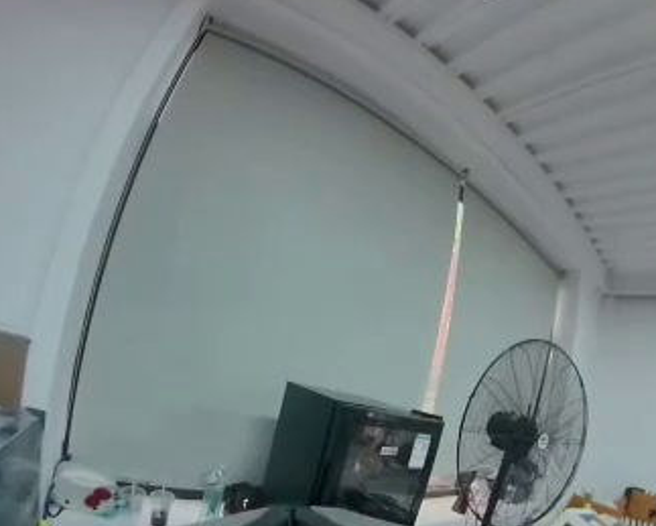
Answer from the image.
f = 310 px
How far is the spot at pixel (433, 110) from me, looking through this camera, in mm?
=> The depth is 1805 mm.
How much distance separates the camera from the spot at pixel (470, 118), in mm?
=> 1941 mm or so.
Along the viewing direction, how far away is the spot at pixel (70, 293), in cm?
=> I'd estimate 75.3 cm.
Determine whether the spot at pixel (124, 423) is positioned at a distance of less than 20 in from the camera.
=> no
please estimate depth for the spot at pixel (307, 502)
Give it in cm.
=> Estimated at 63.9 cm.
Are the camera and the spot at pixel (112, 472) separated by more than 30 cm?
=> yes
